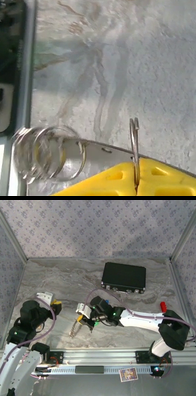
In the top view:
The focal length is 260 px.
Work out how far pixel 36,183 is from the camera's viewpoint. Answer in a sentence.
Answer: I'd say 25.5cm.
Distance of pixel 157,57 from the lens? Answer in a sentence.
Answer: I'd say 28.2cm.
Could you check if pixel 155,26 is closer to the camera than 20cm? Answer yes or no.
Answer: no
